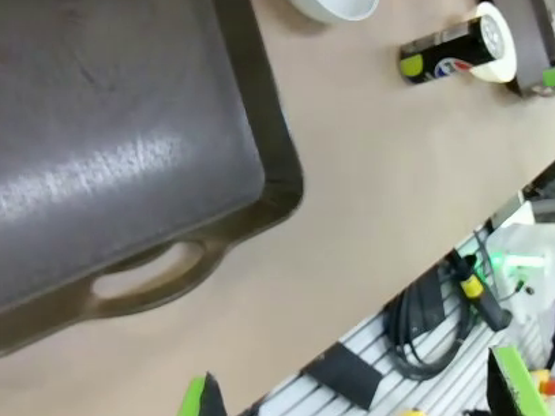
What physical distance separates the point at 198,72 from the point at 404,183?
26.2 cm

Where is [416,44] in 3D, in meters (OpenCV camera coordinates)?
(0.152, -0.182, 0.513)

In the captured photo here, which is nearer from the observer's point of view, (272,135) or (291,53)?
(272,135)

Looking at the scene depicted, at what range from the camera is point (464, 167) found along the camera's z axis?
603 millimetres

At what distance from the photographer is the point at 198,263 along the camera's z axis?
327mm

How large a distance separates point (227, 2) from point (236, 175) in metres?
0.140

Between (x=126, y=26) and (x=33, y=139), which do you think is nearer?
(x=33, y=139)

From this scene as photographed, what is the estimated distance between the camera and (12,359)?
0.871 ft

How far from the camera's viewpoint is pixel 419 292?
0.733 m

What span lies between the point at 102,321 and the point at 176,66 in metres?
0.188

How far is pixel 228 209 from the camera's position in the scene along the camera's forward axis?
1.230 ft

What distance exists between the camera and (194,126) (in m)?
0.361

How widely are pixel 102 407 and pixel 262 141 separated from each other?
23.3cm

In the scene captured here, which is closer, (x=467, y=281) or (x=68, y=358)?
(x=68, y=358)

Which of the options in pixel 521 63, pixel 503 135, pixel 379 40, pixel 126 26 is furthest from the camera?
pixel 521 63

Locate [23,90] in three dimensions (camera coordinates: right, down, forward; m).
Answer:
(-0.162, -0.071, 0.280)

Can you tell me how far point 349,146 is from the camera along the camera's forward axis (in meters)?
0.467

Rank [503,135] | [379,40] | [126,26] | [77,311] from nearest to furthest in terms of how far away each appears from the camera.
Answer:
1. [77,311]
2. [126,26]
3. [379,40]
4. [503,135]

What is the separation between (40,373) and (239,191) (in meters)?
0.198

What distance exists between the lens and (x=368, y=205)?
479mm

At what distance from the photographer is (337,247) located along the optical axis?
44.7 cm

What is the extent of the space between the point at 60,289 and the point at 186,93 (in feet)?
0.547

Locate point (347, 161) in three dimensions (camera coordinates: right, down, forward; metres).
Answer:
(0.065, -0.044, 0.463)
